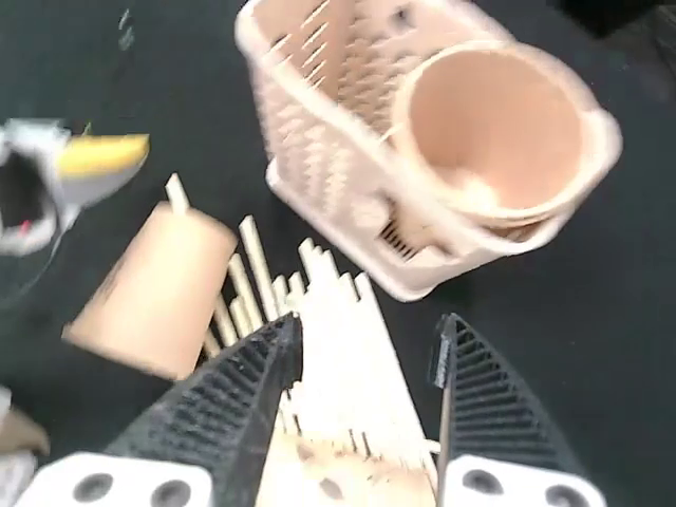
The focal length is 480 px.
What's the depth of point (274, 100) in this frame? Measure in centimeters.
Around 22.2 cm
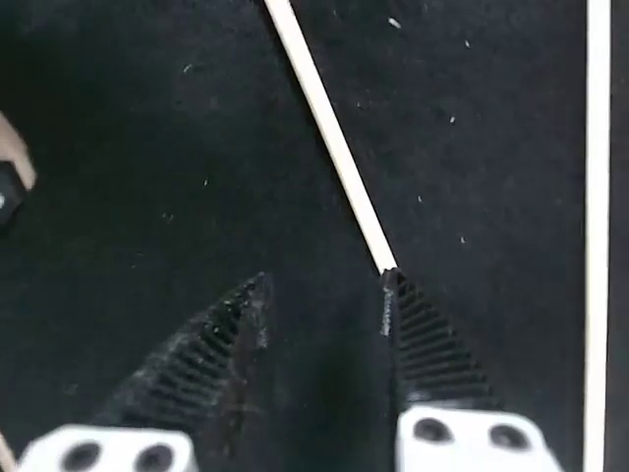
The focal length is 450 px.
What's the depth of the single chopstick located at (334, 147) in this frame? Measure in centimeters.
Around 13.7 cm
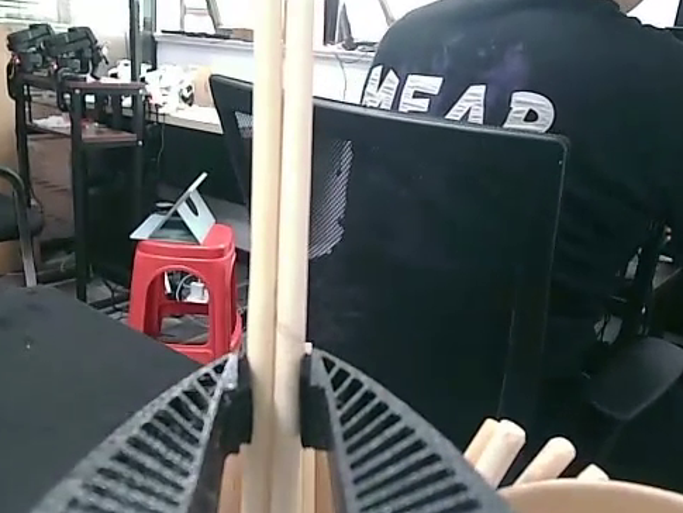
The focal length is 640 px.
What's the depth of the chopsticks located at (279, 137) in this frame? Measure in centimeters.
Around 13.5 cm
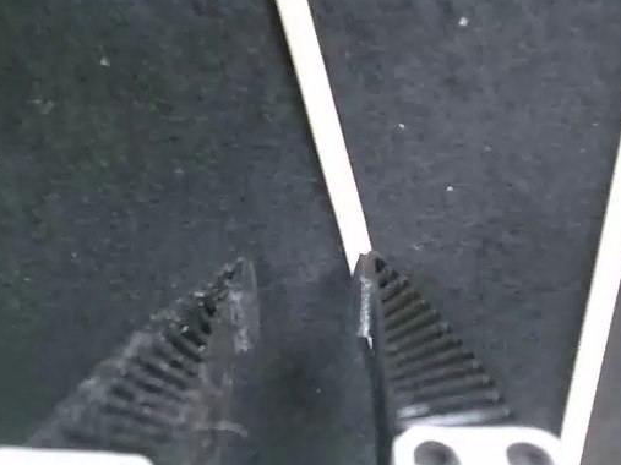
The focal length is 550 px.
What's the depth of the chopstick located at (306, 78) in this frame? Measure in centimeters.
Around 12.2 cm
